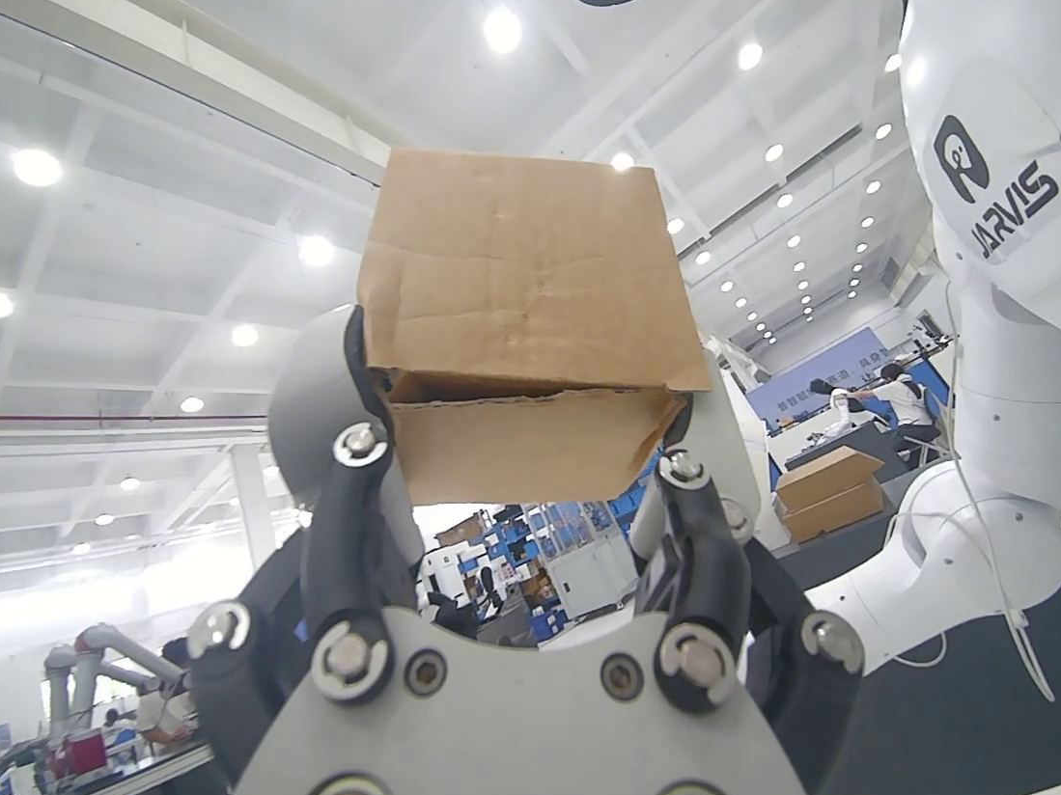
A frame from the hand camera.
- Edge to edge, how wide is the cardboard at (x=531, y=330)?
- ~7.7 centimeters.
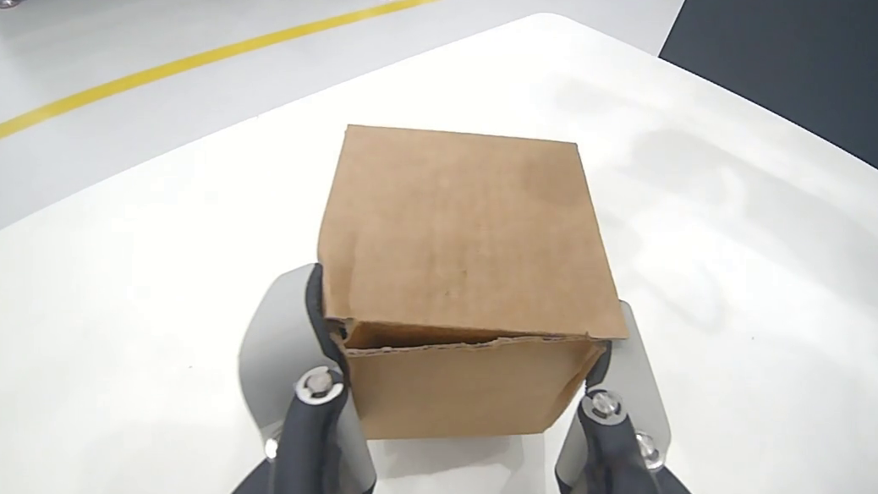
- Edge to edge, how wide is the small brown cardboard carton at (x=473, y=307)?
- ~7.7 centimeters.
